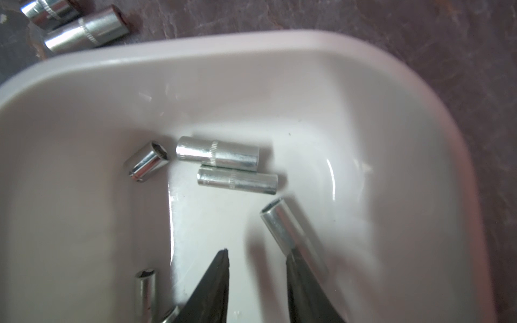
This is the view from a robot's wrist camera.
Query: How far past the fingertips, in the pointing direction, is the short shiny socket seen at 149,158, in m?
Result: Roughly 0.034 m.
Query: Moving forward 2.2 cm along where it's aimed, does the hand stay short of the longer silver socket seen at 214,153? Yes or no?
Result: Yes.
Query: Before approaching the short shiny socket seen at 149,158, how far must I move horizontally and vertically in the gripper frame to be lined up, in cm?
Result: The gripper should go 6.4 cm to the left and 4.0 cm up.
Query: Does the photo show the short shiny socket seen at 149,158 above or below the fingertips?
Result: The short shiny socket seen at 149,158 appears above the fingertips in the photo.
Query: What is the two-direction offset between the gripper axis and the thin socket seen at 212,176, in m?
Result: The sideways and vertical offset from the gripper's axis to the thin socket seen at 212,176 is 0.027 m to the left and 0.030 m up.
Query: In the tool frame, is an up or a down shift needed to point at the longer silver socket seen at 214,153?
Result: Go up.
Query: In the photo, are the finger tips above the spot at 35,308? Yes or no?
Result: Yes.
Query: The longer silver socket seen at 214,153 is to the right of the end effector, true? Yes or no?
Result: No.
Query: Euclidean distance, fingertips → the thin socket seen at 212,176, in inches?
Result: I estimate 2.0 in.
